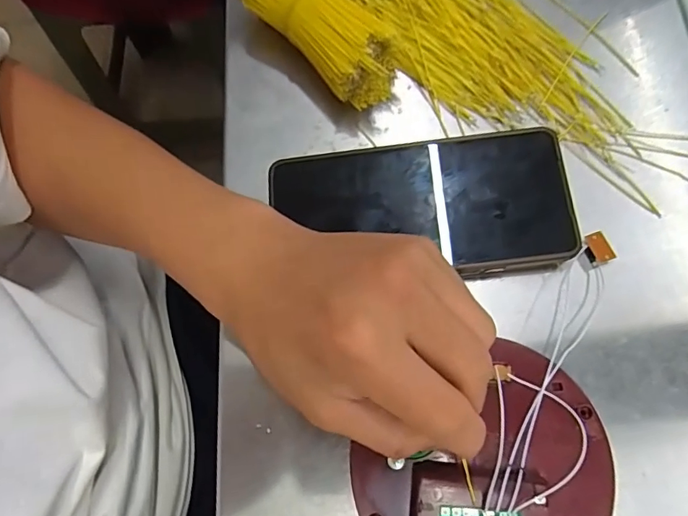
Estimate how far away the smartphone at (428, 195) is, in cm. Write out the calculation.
Opposite edges: (270, 204), (565, 170)
Real size across the view ~ 16.2 cm
Apparent size = sqrt((565 - 270)**2 + (204 - 170)**2) = 297 px
Focal length ~ 480 px
Distance = focal length * real size / apparent size = 480 * 16.2 / 297 = 26.2 cm
